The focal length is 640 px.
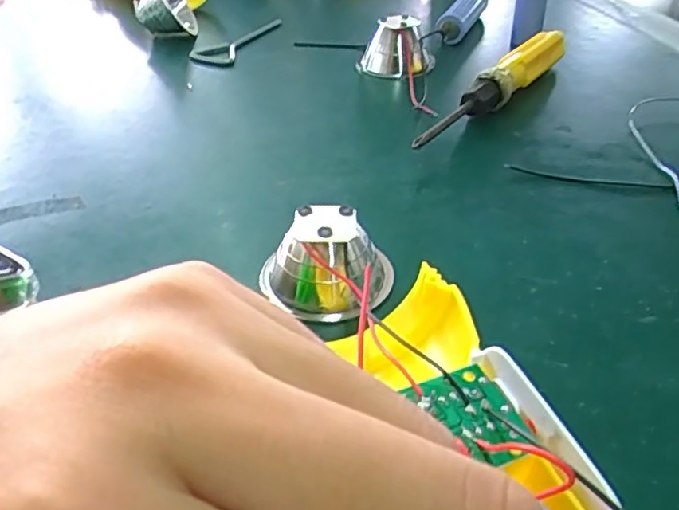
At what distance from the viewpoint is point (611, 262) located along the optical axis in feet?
0.722

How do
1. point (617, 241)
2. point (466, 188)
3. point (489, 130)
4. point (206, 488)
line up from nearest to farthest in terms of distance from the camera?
point (206, 488) → point (617, 241) → point (466, 188) → point (489, 130)

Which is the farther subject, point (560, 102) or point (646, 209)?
point (560, 102)

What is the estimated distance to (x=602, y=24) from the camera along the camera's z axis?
1.400 ft

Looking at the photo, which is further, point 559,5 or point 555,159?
point 559,5

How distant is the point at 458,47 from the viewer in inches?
15.49

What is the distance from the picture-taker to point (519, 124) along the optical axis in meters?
0.306

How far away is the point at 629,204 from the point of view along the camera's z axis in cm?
25.1

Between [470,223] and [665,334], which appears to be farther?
[470,223]

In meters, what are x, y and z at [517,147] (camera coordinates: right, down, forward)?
(0.080, -0.048, 0.287)

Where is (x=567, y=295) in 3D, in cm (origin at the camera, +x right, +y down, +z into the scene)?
(7.5, 1.3, 20.8)

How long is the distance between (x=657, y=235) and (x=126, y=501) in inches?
8.68

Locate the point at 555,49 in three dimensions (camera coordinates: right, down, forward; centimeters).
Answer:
(12.1, -11.5, 35.6)

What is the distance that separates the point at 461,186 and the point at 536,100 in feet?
0.334

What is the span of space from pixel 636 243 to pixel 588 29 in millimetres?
240

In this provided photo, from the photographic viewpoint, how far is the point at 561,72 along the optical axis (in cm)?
36.0

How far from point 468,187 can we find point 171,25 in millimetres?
239

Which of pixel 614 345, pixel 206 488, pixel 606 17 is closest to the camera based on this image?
pixel 206 488

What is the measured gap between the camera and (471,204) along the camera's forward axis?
0.824 feet

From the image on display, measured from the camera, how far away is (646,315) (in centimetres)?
20.0

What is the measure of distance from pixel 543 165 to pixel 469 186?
0.126 ft

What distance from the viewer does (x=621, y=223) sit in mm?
239
